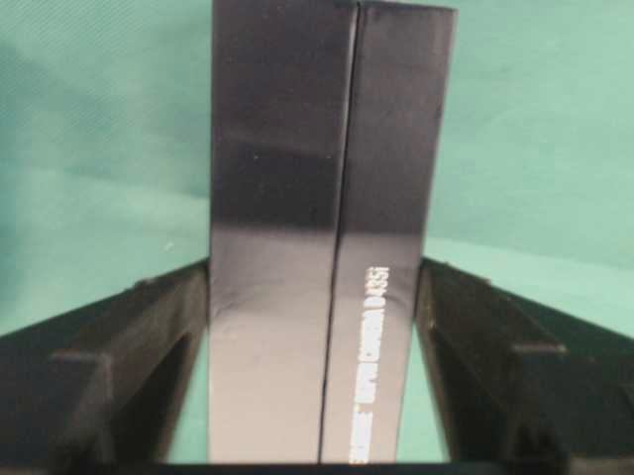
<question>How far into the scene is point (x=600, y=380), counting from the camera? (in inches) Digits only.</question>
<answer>3.3</answer>
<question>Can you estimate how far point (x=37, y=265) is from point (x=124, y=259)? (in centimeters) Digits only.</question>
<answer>3.8</answer>
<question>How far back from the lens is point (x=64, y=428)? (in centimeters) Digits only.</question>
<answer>8.0</answer>
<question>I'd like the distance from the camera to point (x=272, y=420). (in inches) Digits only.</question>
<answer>6.3</answer>
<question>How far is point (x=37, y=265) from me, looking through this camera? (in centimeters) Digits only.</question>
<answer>27.7</answer>
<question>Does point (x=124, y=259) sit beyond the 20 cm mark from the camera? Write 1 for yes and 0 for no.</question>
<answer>1</answer>
